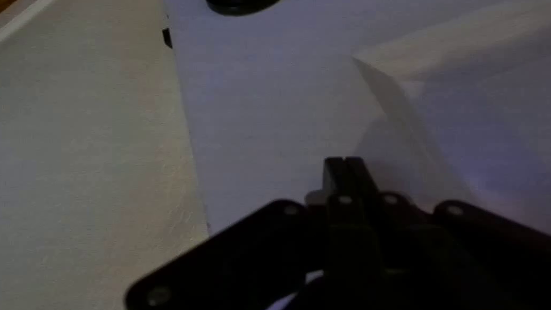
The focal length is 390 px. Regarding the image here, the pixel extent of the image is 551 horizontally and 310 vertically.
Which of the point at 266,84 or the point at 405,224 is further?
the point at 266,84

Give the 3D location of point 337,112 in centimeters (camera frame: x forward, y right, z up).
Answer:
(22.7, 3.6, 2.5)

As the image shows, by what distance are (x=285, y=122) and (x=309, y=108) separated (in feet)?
0.05

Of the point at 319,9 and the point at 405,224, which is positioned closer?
the point at 405,224

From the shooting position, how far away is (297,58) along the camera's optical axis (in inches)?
10.01

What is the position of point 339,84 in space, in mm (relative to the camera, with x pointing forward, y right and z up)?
(238, 39, 43)

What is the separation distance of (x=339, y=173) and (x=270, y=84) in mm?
114

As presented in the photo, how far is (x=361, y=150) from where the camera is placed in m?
0.21

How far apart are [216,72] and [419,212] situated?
18.0cm

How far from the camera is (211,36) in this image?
11.06 inches

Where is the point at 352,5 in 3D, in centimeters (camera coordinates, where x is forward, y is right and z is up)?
(26.9, 5.3, 10.4)

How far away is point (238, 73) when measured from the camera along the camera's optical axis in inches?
10.16

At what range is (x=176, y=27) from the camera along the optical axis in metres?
0.29

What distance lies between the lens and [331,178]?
15.1cm

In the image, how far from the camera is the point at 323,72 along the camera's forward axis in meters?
0.24

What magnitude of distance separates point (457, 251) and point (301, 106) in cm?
15.3

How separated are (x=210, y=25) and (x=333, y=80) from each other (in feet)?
0.35

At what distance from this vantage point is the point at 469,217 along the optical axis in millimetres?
116

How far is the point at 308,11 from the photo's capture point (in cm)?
27.4

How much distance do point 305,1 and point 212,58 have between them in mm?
79
